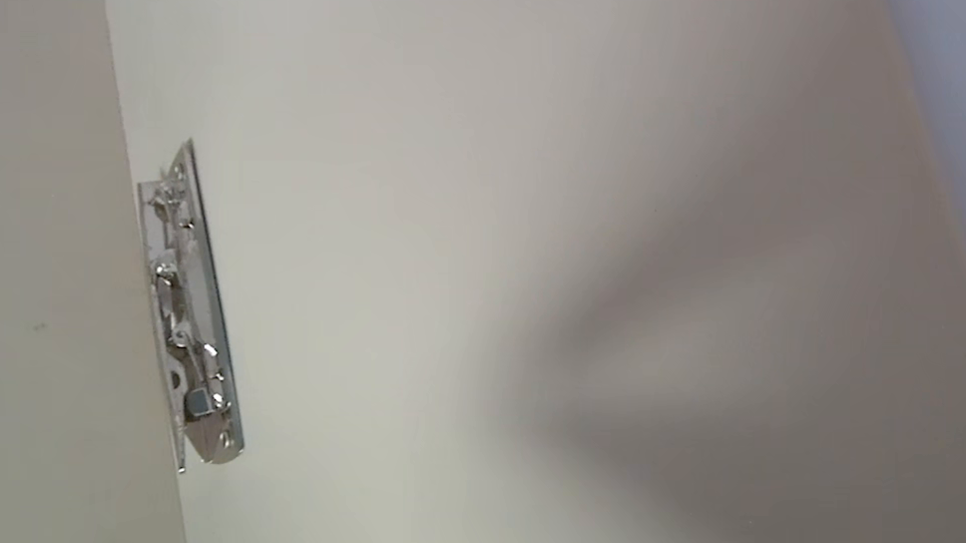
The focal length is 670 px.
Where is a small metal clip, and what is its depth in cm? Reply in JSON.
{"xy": [188, 314], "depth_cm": 22.8}
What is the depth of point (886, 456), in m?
0.080
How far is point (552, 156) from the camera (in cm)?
11.2
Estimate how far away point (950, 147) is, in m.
0.074
